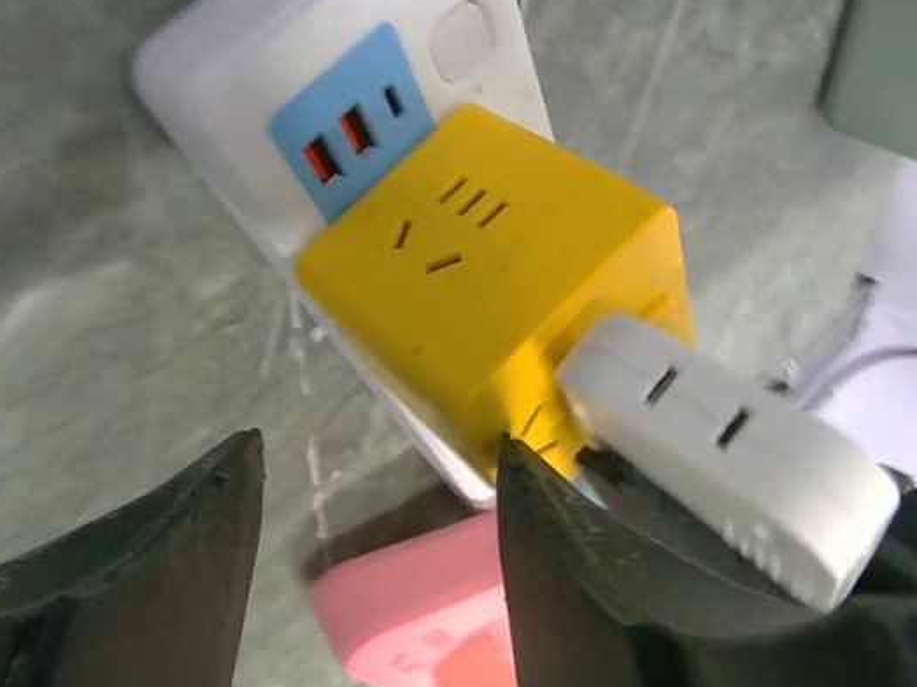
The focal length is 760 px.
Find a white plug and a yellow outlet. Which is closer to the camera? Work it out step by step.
White plug: pixel (770, 477), depth ≈ 11.0 cm
Yellow outlet: pixel (502, 246), depth ≈ 14.3 cm
Compare the depths: 11.0 < 14.3
Closer to the camera: white plug
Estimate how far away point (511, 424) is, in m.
0.14
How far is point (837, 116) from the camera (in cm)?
41.8
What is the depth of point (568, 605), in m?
0.07
